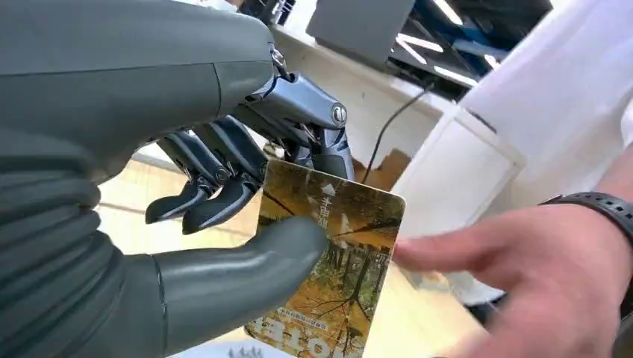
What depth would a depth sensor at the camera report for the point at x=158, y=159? Its depth is about 0.368 m.
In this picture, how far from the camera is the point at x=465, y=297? It's roughly 0.544 m from the lens.
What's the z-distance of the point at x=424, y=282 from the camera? Maybe 0.514 m.
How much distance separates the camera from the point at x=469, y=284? The point at x=469, y=284 sits about 0.542 m away.
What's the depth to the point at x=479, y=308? 0.539 m from the camera.
